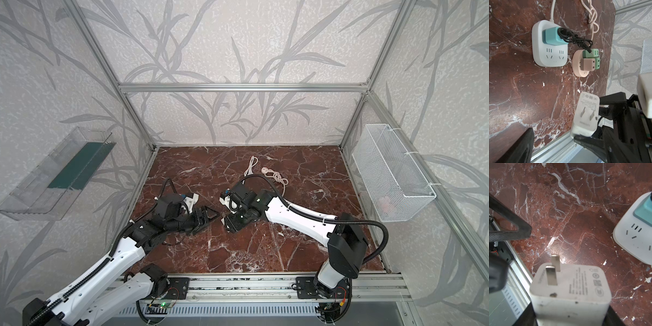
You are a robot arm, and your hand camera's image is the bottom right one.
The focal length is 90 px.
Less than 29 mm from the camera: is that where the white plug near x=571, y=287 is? No.
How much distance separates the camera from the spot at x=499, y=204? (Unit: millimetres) 93
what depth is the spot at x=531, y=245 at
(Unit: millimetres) 269
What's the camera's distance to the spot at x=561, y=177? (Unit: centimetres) 24
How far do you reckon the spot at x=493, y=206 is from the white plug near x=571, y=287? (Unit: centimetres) 11
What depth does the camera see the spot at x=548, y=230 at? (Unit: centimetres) 25
